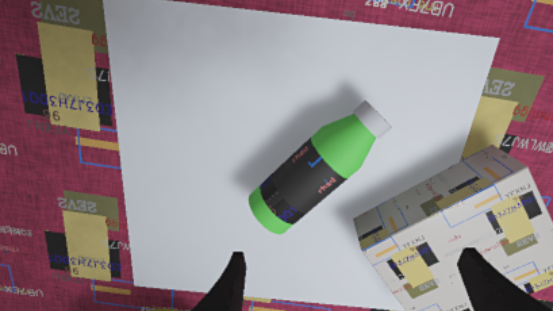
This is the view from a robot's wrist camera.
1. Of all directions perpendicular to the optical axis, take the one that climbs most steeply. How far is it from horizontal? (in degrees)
24
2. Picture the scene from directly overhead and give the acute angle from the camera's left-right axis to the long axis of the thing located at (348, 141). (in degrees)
47
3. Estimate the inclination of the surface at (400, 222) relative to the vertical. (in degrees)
1
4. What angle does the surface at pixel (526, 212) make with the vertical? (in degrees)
90
